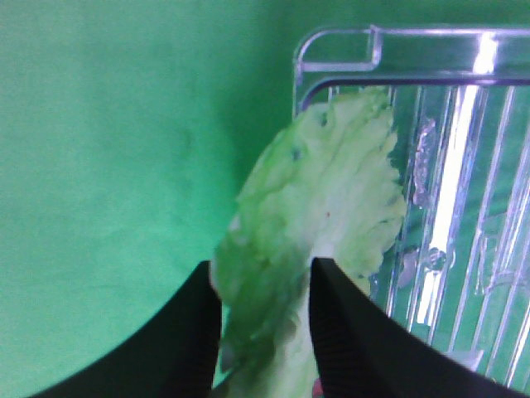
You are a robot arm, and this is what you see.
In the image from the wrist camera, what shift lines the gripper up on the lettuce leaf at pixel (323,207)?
Right 0.018m; up 0.022m
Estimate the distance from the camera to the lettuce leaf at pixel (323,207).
0.121m
